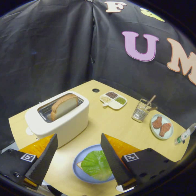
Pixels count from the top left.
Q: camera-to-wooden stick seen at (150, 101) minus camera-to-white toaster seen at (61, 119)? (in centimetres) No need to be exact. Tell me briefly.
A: My estimate is 24cm.
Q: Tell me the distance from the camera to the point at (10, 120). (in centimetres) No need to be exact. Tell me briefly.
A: 30cm.
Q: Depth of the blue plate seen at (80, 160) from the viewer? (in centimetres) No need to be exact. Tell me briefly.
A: It's 24cm away.
